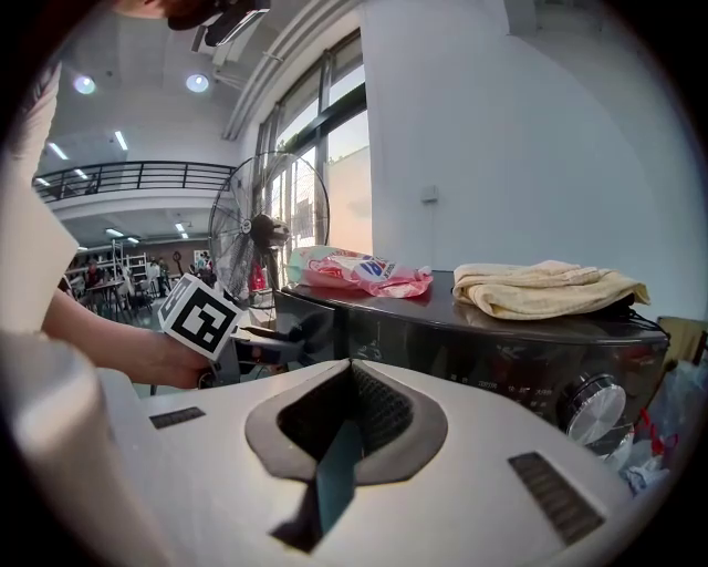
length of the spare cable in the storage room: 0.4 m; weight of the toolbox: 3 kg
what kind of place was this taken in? it looks like a big indoor workspace with high ceilings, tall windows and an upper level with a railing.
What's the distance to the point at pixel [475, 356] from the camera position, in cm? 11.4 cm
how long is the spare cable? the spare cable is 0.4 m long.
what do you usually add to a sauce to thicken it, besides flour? cornstarch mixed with cold water
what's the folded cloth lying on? it's lying on top of the dark, glossy appliance with the round silver knob.
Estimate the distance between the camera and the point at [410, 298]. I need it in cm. 22.1 cm
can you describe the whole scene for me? a fisheye view shows a gripper in front of a dark appliance with a folded yellowish cloth and a colorful plastic package on top. a large fan stands by a tall window, and someone's arm is visible on the left near a cube with black and white markers. people and furniture can be seen in the background.
